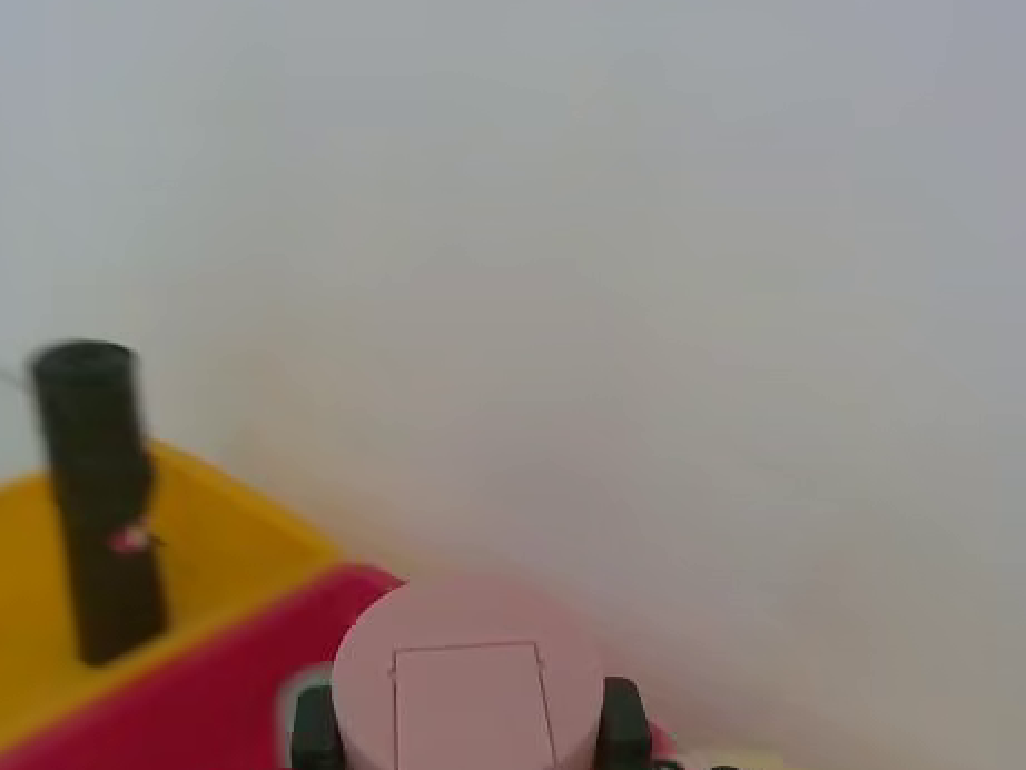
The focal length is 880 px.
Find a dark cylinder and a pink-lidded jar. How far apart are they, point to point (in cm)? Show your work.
Dark cylinder: pixel (99, 497), depth ≈ 39.2 cm
Pink-lidded jar: pixel (459, 719), depth ≈ 15.3 cm
Offset across the image ≈ 15.9 cm
Depth offset = 39.2 - 15.3 = 23.9 cm
Straight-line distance = √(offset across the image² + depth offset²) = √(15.9² + 23.9²) = 28.7 cm
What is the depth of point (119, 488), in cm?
39.3
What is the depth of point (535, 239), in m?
0.371
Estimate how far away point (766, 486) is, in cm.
34.5
